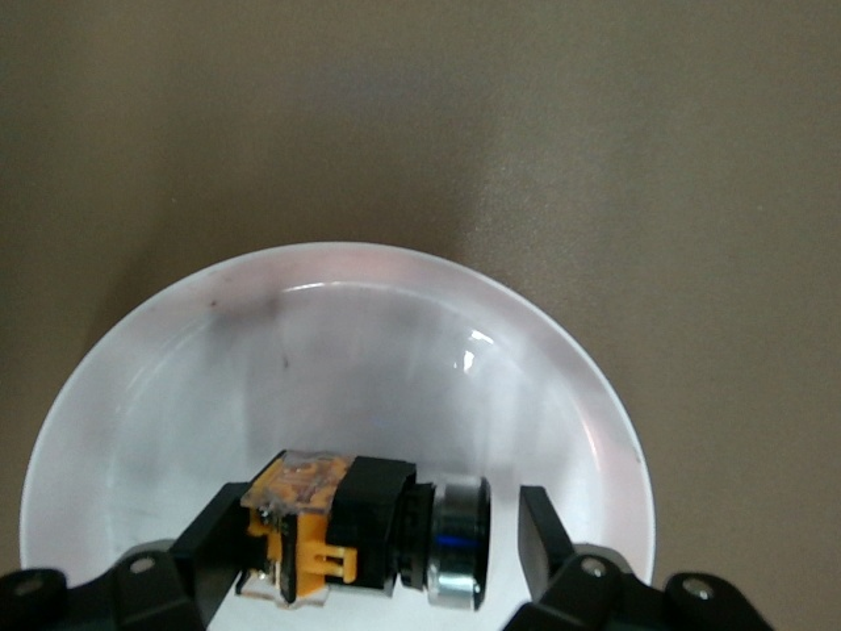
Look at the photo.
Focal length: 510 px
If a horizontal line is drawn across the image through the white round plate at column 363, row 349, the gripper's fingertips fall below it.
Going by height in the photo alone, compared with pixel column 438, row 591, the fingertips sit higher.
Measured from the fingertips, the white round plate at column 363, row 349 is 0.05 metres away.
